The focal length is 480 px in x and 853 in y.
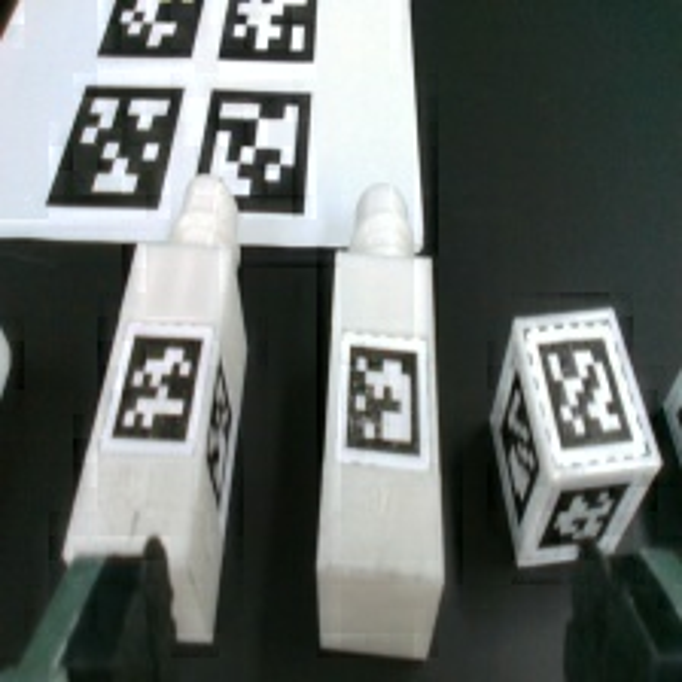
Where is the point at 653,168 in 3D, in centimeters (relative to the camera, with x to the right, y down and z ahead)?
(13.8, -4.2, 21.6)

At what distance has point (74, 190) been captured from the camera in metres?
0.206

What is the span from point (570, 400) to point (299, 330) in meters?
0.093

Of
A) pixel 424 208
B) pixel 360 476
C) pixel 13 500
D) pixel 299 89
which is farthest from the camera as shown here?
pixel 299 89

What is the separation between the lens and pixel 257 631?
0.459 feet

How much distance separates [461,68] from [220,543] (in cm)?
17.6

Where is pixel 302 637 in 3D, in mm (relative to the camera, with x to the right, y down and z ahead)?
(-12, 49, 139)

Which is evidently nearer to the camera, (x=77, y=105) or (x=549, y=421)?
(x=549, y=421)

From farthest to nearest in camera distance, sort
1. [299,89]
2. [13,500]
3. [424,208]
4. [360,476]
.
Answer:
[299,89], [424,208], [13,500], [360,476]

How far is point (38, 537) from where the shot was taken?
0.150 metres

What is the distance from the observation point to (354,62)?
242mm

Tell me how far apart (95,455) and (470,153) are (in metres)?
0.166

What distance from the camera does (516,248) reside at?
0.197 m

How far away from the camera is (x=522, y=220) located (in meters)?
0.203

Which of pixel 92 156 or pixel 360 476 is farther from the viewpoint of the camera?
pixel 92 156

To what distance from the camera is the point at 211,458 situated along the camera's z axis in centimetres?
13.5

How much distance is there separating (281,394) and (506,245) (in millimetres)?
99

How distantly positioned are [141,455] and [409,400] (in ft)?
0.233

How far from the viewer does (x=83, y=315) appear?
18.2cm

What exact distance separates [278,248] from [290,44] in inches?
3.25

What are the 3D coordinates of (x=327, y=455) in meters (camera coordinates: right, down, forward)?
(-0.005, 0.017, 0.123)

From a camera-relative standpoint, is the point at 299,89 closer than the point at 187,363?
No

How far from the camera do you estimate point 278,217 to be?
0.201 m
